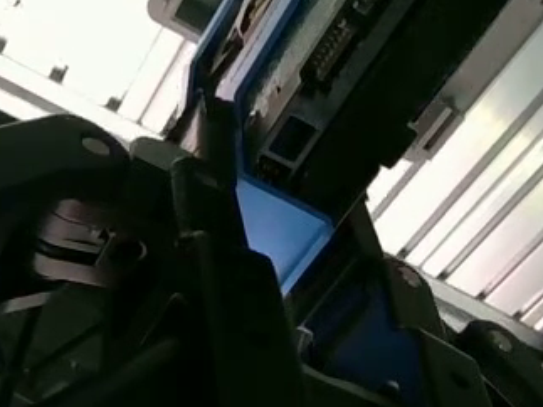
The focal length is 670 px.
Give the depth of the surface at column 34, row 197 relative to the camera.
93 mm
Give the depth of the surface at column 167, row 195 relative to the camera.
112 mm
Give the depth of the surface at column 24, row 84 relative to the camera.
418 mm
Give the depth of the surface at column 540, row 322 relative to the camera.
556 mm
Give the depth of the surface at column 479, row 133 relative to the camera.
462 mm
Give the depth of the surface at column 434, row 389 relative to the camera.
92 mm
